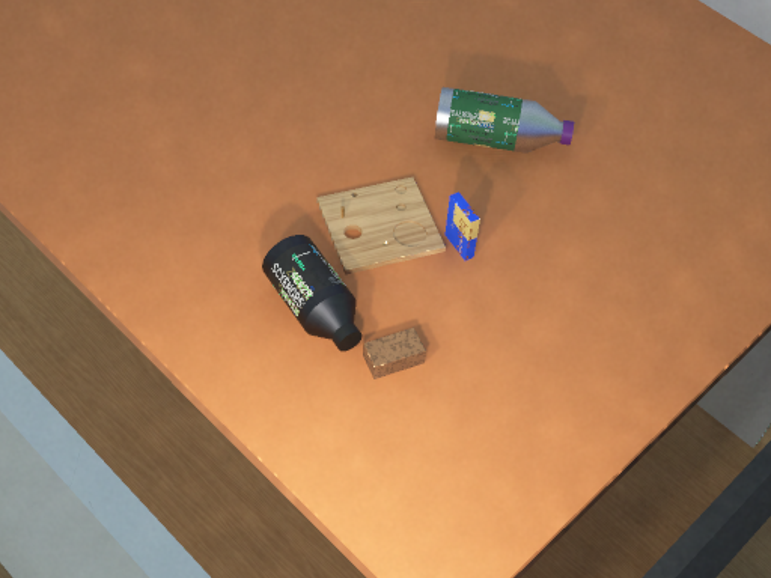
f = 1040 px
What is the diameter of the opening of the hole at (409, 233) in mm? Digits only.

41

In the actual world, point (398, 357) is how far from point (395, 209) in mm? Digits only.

226

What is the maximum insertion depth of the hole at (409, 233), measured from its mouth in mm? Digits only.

4

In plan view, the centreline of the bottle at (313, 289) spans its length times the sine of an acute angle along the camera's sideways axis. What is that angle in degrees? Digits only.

35

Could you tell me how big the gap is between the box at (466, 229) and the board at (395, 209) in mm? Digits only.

8

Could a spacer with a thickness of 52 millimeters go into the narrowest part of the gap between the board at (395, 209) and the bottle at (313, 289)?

no

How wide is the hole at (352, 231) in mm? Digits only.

22

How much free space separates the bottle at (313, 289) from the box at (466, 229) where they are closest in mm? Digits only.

155

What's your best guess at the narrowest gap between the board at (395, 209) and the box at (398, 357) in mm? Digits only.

110

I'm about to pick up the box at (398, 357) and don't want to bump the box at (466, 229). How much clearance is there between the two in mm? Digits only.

131

